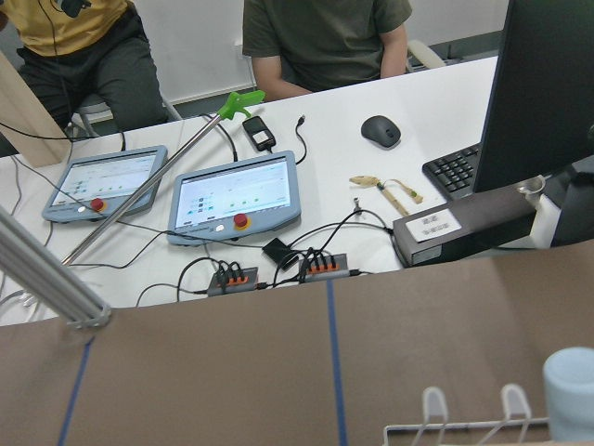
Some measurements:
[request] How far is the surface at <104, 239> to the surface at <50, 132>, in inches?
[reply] 17.6
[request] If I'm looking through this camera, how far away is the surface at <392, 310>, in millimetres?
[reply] 620
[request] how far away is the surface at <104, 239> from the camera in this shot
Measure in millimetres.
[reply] 1003
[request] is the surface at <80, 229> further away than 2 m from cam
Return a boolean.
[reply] false
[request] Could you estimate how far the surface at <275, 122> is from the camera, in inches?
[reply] 45.5
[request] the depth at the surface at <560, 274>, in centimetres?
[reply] 60.1
